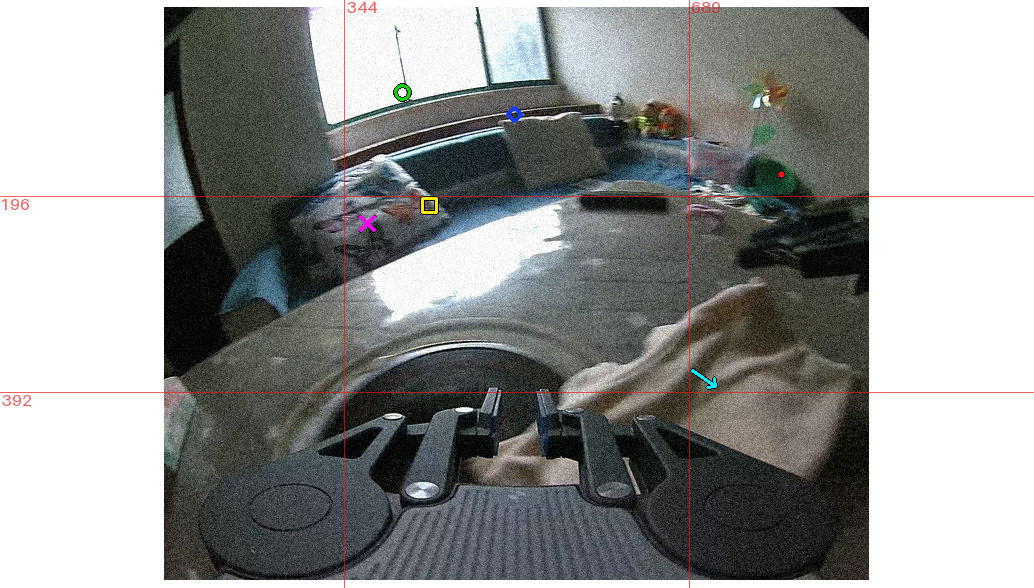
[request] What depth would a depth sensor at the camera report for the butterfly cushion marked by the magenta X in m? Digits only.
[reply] 1.26
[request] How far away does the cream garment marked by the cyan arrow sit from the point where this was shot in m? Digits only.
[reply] 0.20
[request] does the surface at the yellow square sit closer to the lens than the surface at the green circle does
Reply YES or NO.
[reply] YES
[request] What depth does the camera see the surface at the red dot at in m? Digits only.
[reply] 1.26
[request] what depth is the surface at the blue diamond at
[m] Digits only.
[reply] 2.20
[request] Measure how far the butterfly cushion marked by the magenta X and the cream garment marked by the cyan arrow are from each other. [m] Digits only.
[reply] 1.40
